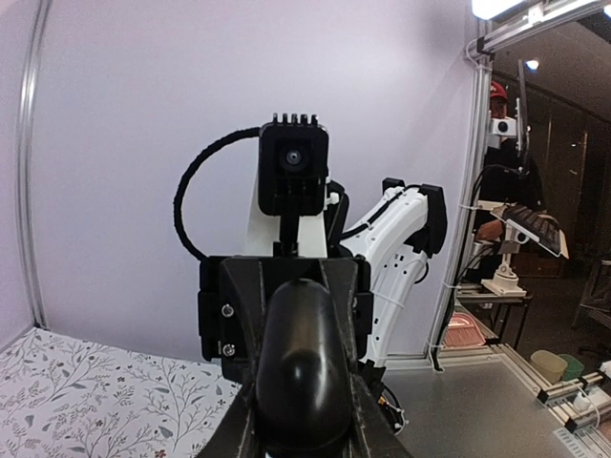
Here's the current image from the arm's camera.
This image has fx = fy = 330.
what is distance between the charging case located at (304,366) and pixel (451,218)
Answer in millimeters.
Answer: Around 679 millimeters.
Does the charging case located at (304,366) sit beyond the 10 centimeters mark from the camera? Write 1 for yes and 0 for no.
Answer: 0
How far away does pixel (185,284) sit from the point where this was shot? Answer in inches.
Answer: Around 26.0 inches.
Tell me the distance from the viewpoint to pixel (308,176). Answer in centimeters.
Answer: Around 16.5 centimeters.
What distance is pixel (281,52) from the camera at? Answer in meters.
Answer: Around 0.579 meters.
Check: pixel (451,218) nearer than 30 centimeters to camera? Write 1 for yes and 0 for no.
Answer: 0
